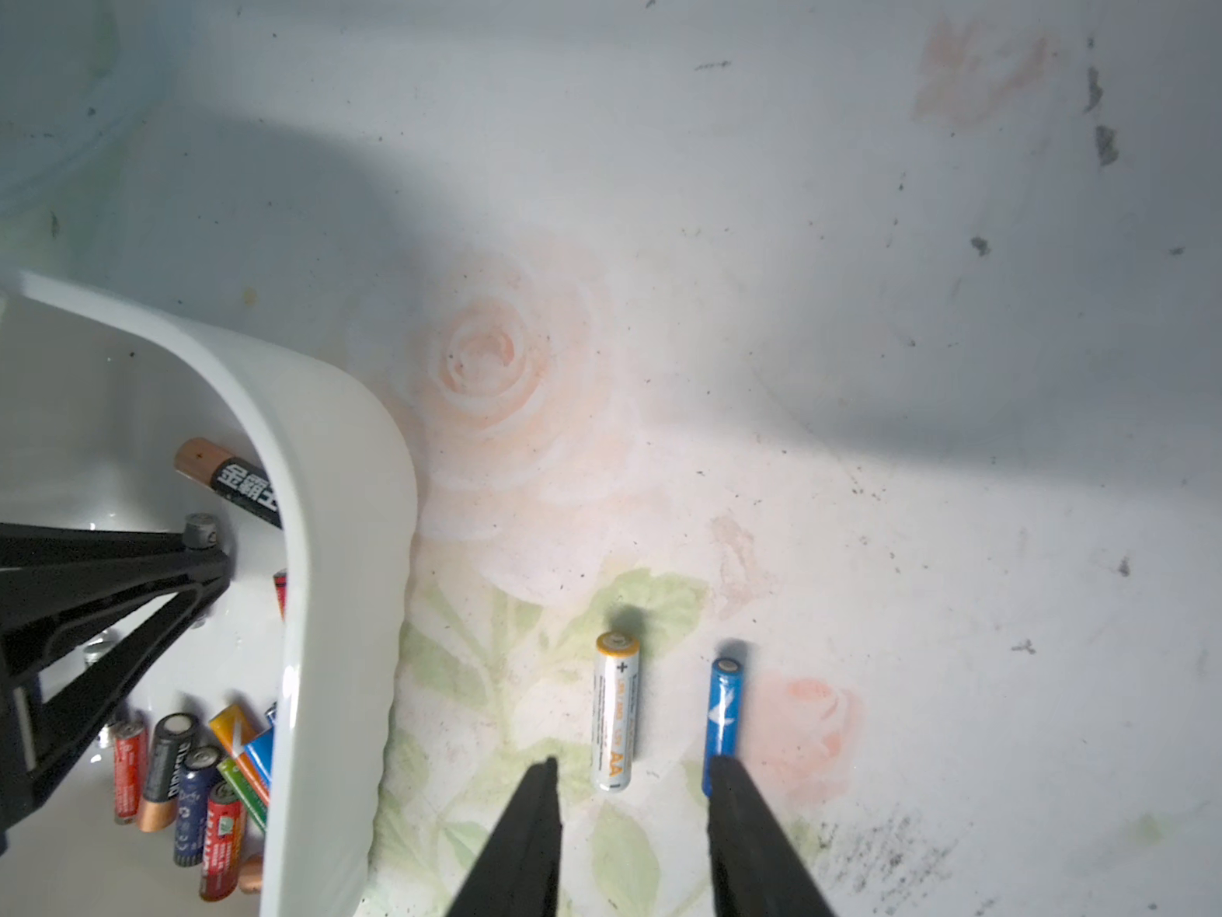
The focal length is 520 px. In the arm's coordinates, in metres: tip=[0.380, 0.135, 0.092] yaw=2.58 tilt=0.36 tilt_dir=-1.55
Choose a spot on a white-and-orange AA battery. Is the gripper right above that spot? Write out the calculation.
White-and-orange AA battery: pixel (616, 671)
Spot straight below the gripper: (670, 602)
Offset right in the image ≈ -0.015 m
Offset up in the image ≈ -0.019 m
Image right, in the arm's axes = (cos(yaw), sin(yaw)) = (cos(2.58), sin(2.58)) = (-0.846, 0.533)
Image up, in the arm's axes = (-sin(yaw), cos(yaw)) = (-0.533, -0.846)
Move = offset right * image right + offset up * image up = -0.015 * (-0.846, 0.533) + (-0.019) * (-0.533, -0.846) = (0.023, 0.008) m
New position = tip + move = (0.380, 0.135) + (0.023, 0.008) = (0.403, 0.143) m
Length of the move = sqrt(0.023^2 + 0.008^2) = 0.024 m
Lined up (within 0.02 m)? 0.024 >= 0.02, so no
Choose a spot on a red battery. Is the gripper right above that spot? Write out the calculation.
Red battery: pixel (129, 736)
Spot straight below the gripper: (670, 602)
Offset right in the image ≈ -0.230 m
Offset up in the image ≈ -0.074 m
Image right, in the arm's axes = (cos(yaw), sin(yaw)) = (cos(2.58), sin(2.58)) = (-0.846, 0.533)
Image up, in the arm's axes = (-sin(yaw), cos(yaw)) = (-0.533, -0.846)
Move = offset right * image right + offset up * image up = -0.230 * (-0.846, 0.533) + (-0.074) * (-0.533, -0.846) = (0.234, -0.060) m
New position = tip + move = (0.380, 0.135) + (0.234, -0.060) = (0.614, 0.075) m
Length of the move = sqrt(0.234^2 + (-0.060)^2) = 0.242 m
Lined up (within 0.02 m)? 0.242 >= 0.02, so no
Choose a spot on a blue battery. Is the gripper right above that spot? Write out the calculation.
Blue battery: pixel (202, 762)
Spot straight below the gripper: (670, 602)
Offset right in the image ≈ -0.192 m
Offset up in the image ≈ -0.080 m
Image right, in the arm's axes = (cos(yaw), sin(yaw)) = (cos(2.58), sin(2.58)) = (-0.846, 0.533)
Image up, in the arm's axes = (-sin(yaw), cos(yaw)) = (-0.533, -0.846)
Move = offset right * image right + offset up * image up = -0.192 * (-0.846, 0.533) + (-0.080) * (-0.533, -0.846) = (0.205, -0.035) m
New position = tip + move = (0.380, 0.135) + (0.205, -0.035) = (0.585, 0.100) m
Length of the move = sqrt(0.205^2 + (-0.035)^2) = 0.208 m
Lined up (within 0.02 m)? 0.208 >= 0.02, so no
